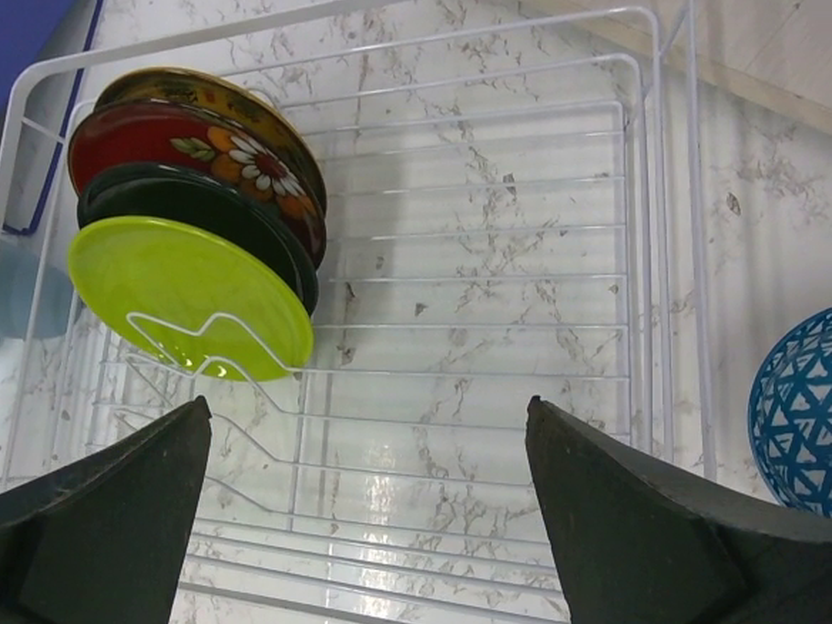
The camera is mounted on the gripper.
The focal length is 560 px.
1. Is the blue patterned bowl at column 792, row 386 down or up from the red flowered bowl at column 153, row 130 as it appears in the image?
Down
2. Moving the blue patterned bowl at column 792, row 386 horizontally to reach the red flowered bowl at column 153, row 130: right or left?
Left
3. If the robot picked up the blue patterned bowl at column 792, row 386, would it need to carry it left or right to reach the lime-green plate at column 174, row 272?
Left
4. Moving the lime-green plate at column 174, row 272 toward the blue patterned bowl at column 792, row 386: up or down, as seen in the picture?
Down
